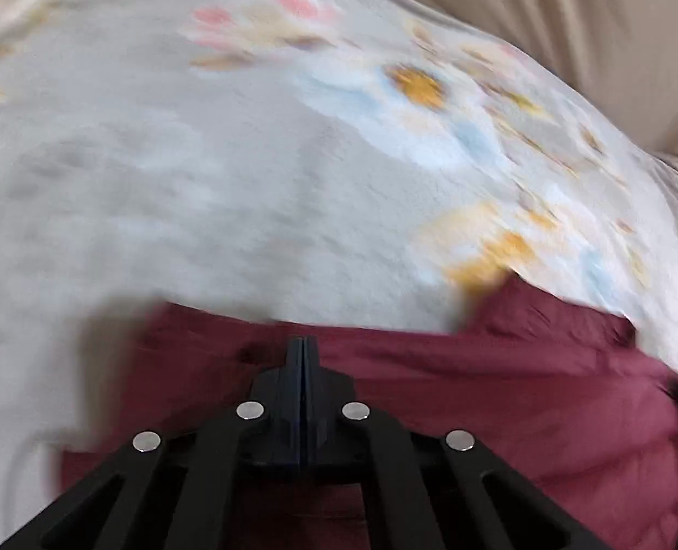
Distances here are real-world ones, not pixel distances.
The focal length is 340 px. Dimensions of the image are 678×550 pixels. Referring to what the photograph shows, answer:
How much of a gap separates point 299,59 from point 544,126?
314 millimetres

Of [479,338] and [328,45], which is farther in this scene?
[328,45]

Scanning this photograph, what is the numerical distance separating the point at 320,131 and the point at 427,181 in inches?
3.46

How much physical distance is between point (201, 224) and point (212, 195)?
0.071 ft

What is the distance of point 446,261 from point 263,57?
0.24 m

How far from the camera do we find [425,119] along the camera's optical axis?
286mm

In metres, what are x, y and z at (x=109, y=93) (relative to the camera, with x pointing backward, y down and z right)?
(-0.195, -0.148, -0.183)

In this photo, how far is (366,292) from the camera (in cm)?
17.5

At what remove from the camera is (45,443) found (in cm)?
8.7

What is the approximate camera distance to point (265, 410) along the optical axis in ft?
0.25

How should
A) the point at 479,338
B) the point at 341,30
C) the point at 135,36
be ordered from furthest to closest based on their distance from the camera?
the point at 341,30 → the point at 135,36 → the point at 479,338

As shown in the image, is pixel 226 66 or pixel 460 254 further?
pixel 226 66

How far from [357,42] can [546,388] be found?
379 millimetres

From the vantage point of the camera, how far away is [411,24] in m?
0.39

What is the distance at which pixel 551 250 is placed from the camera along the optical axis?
0.824 ft

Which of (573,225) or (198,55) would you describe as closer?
(198,55)

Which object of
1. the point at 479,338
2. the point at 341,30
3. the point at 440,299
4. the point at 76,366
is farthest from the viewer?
the point at 341,30

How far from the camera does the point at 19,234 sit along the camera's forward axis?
0.12m

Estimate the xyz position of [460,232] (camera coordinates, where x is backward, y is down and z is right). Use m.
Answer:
(-0.222, -0.029, 0.085)

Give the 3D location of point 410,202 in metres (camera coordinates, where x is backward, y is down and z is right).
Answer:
(-0.221, -0.048, 0.049)

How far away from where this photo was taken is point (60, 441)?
91 mm

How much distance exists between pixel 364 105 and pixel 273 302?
0.20m

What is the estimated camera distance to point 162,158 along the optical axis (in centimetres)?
17.9
